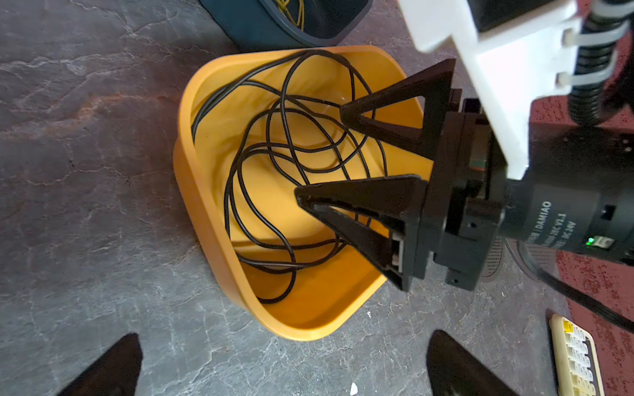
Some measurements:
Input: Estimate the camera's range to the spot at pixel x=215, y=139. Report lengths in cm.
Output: Approx. 21.6 cm
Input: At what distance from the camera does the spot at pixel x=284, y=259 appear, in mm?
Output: Approx. 235 mm
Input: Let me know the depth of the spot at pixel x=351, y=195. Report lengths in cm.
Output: Approx. 15.5 cm
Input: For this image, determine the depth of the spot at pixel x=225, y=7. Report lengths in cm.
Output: Approx. 22.2 cm
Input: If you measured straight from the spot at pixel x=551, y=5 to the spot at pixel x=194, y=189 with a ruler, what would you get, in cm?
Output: Approx. 15.0 cm
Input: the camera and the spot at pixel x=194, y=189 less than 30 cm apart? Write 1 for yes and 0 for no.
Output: 1
